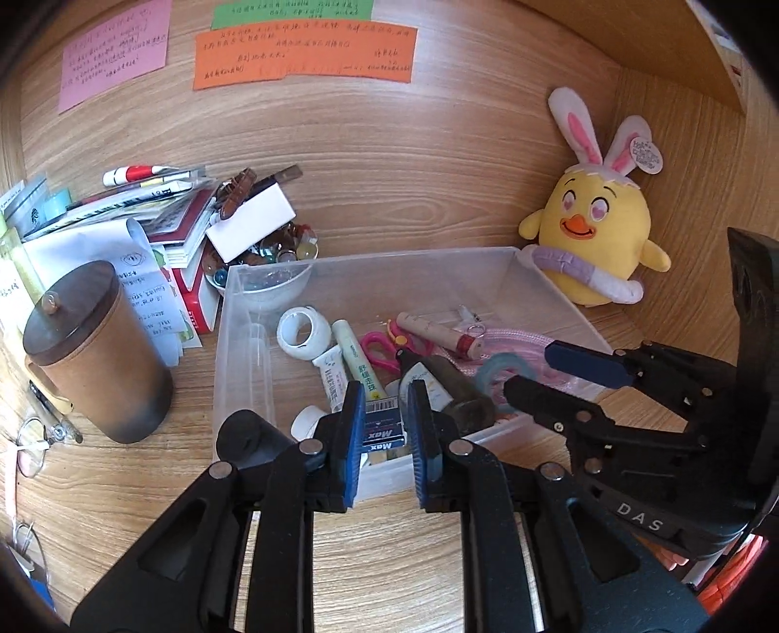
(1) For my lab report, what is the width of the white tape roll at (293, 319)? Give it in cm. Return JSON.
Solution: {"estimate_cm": 4.2}
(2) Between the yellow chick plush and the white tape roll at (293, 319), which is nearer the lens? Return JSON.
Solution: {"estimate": "white tape roll"}
